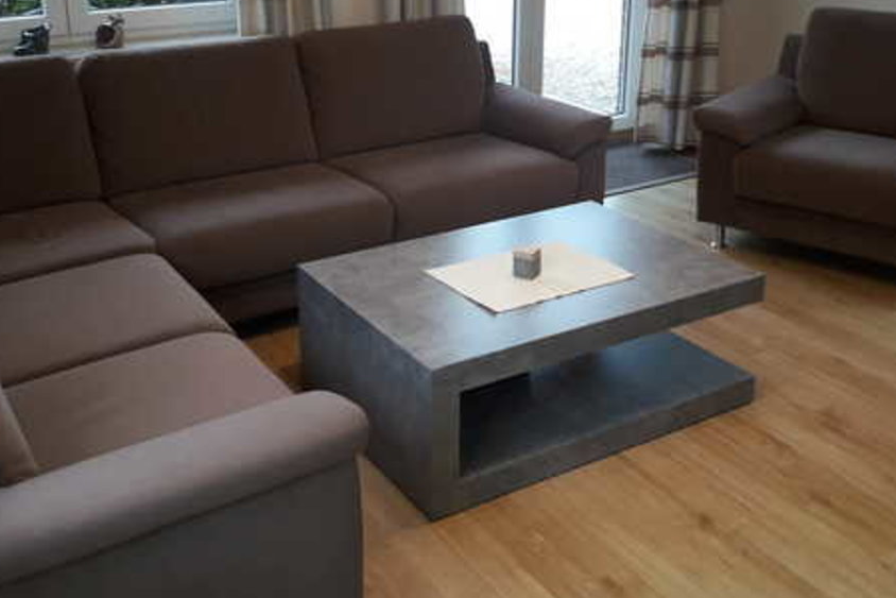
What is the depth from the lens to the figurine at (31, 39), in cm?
380.9
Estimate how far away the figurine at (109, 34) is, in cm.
391.5
